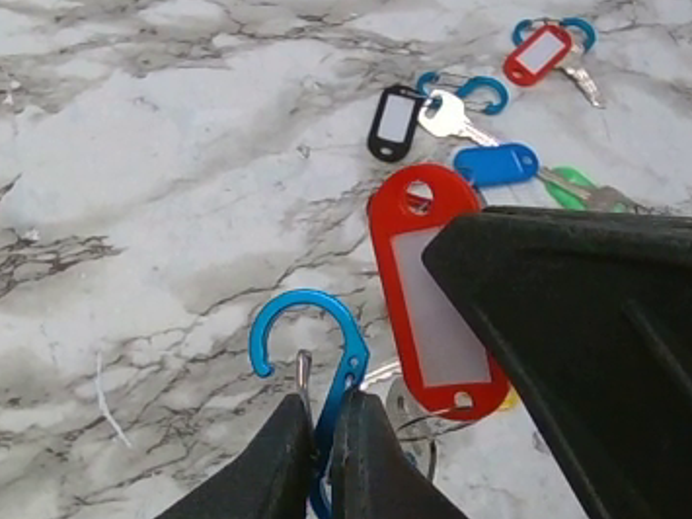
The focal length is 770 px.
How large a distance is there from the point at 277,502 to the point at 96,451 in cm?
22.1

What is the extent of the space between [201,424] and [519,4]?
0.323 metres

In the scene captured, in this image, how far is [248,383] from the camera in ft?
1.033

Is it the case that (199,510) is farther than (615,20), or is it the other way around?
(615,20)

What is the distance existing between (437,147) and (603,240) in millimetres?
293

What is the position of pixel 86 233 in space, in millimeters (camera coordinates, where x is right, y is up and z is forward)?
(-112, 11, 336)

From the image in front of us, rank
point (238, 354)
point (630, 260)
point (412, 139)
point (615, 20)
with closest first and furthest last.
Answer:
1. point (630, 260)
2. point (238, 354)
3. point (412, 139)
4. point (615, 20)

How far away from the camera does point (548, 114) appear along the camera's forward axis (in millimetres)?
430

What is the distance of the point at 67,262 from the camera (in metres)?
0.327

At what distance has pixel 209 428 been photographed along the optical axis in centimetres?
30.2

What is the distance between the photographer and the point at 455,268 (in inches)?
5.20

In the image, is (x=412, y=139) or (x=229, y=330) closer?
(x=229, y=330)

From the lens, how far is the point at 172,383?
30.8 centimetres

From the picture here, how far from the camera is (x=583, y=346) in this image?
119 millimetres

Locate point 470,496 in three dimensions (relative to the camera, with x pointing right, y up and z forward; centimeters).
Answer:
(5.2, -9.8, 30.8)

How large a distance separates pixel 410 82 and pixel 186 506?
359mm

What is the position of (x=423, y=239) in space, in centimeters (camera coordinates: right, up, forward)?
(1.5, 0.4, 14.3)

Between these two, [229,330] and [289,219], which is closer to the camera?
[229,330]

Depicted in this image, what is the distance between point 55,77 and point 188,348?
155 mm

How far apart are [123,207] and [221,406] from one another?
0.103 metres

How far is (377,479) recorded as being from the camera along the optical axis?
95 millimetres

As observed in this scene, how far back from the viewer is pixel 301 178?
0.374 meters

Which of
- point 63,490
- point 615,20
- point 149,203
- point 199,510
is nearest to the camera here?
point 199,510
